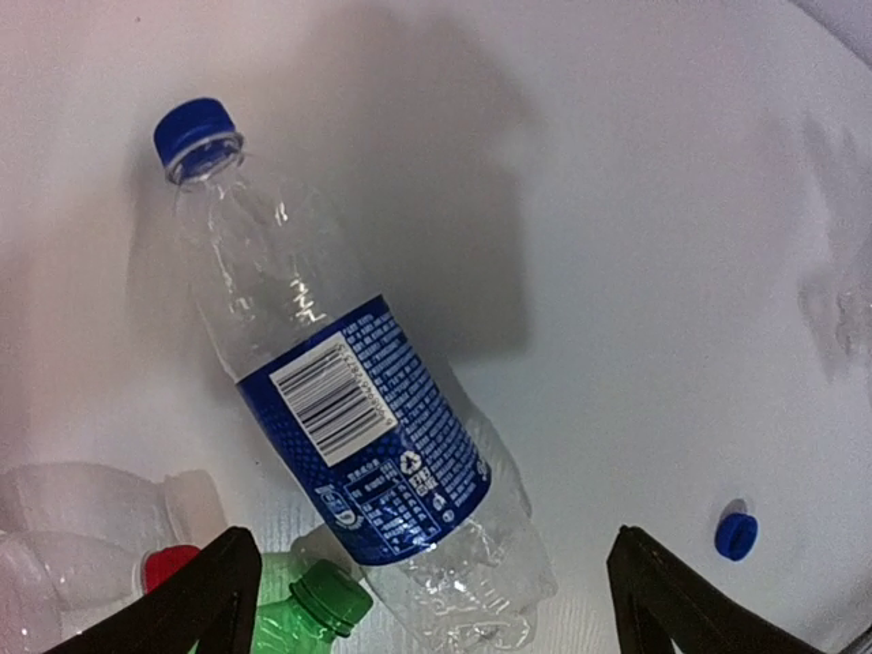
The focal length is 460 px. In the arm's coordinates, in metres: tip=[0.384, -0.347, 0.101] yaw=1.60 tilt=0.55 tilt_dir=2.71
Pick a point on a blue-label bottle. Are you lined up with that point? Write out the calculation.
Blue-label bottle: pixel (361, 409)
Spot straight below the gripper: (397, 499)
Error right in the picture ≈ -0.010 m
Error up in the picture ≈ 0.028 m
Picture right, in the arm's axes = (cos(yaw), sin(yaw)) = (cos(1.60), sin(1.60)) = (-0.029, 1.000)
Picture up, in the arm's axes = (-sin(yaw), cos(yaw)) = (-1.000, -0.029)
Move = error right × picture right + error up × picture up = -0.010 × (-0.029, 1.000) + 0.028 × (-1.000, -0.029) = (-0.028, -0.011) m
New position = tip + move = (0.384, -0.347) + (-0.028, -0.011) = (0.356, -0.358) m
Distance to move = √((-0.028)² + (-0.011)²) = 0.030 m
Lined up (within 0.02 m)? 0.030 ≥ 0.02, so no
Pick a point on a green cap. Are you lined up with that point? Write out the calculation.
Green cap: pixel (331, 596)
Spot straight below the gripper: (397, 499)
Error right in the picture ≈ -0.020 m
Error up in the picture ≈ -0.050 m
Picture right, in the arm's axes = (cos(yaw), sin(yaw)) = (cos(1.60), sin(1.60)) = (-0.029, 1.000)
Picture up, in the arm's axes = (-sin(yaw), cos(yaw)) = (-1.000, -0.029)
Move = error right × picture right + error up × picture up = -0.020 × (-0.029, 1.000) + (-0.050) × (-1.000, -0.029) = (0.051, -0.019) m
New position = tip + move = (0.384, -0.347) + (0.051, -0.019) = (0.435, -0.366) m
Distance to move = √(0.051² + (-0.019)²) = 0.054 m
Lined up (within 0.02 m)? 0.054 ≥ 0.02, so no
